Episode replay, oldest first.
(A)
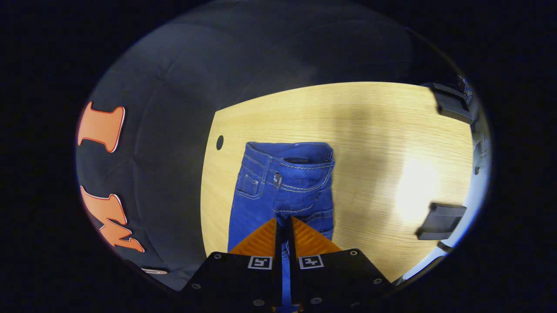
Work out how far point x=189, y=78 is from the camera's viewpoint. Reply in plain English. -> About 0.366 meters.
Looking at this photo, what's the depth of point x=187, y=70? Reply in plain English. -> I'd estimate 0.334 meters.
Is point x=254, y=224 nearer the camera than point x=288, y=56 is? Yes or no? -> yes
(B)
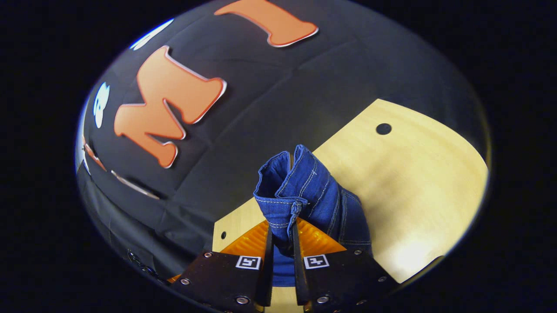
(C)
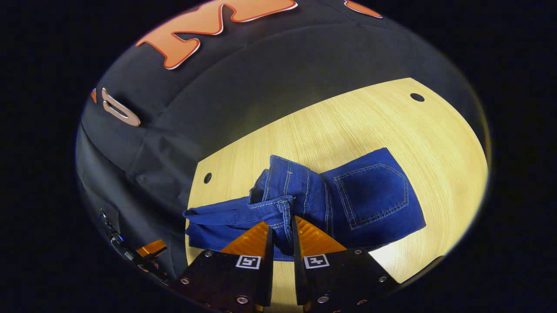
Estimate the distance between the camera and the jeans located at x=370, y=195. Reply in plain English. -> 0.174 meters, roughly.
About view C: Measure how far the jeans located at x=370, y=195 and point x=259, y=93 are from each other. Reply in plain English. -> Around 0.371 meters, point to point.
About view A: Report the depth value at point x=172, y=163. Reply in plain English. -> Estimated at 0.403 meters.
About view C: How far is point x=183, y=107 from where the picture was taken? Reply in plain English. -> Point x=183, y=107 sits about 0.314 meters away.
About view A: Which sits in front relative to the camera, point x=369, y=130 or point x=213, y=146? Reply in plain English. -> Point x=369, y=130 is in front.
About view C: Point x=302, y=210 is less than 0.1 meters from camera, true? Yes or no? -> no
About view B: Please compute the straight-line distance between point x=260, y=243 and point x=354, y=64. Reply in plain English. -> I get 0.534 meters.
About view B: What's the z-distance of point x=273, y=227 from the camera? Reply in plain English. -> Point x=273, y=227 sits about 0.114 meters away.
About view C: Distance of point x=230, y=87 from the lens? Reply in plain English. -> Somewhere near 0.300 meters.
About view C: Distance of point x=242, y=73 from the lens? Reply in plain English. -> The camera is 0.270 meters from point x=242, y=73.
